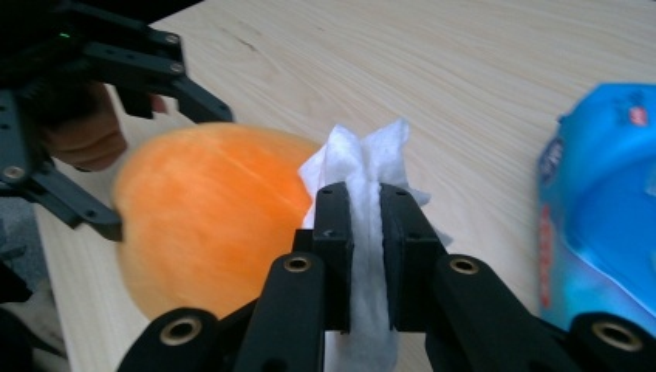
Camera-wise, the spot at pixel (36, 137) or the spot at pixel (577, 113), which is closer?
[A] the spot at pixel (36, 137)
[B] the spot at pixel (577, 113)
[A] the spot at pixel (36, 137)
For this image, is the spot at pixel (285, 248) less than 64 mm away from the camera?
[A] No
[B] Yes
[A] No
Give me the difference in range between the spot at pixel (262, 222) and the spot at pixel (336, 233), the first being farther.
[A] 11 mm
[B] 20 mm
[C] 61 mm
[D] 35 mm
[D] 35 mm
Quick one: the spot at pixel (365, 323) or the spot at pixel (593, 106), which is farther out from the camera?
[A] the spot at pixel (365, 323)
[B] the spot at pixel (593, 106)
[B] the spot at pixel (593, 106)
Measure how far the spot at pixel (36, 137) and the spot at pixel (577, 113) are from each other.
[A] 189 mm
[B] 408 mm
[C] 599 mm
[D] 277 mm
[D] 277 mm
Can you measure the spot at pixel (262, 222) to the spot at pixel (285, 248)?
11 mm
